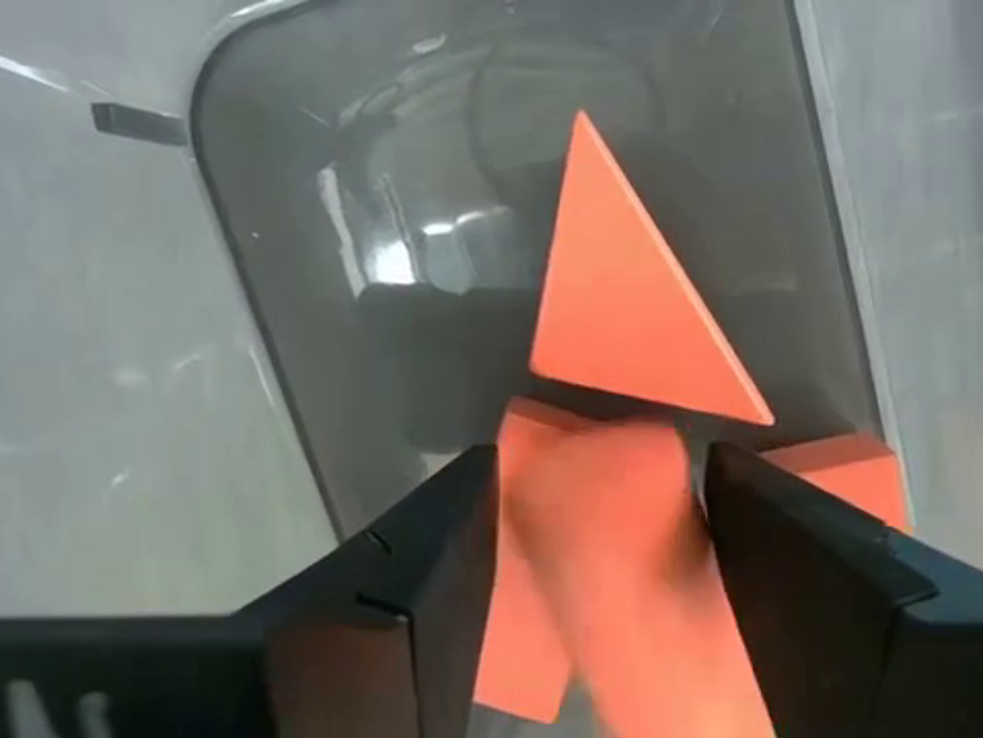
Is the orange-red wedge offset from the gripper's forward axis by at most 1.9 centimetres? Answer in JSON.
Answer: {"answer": false}
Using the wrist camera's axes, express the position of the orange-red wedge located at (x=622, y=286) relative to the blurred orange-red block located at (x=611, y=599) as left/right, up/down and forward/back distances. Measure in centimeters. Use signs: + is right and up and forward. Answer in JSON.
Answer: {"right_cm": 0.1, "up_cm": 5.0, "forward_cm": -0.3}
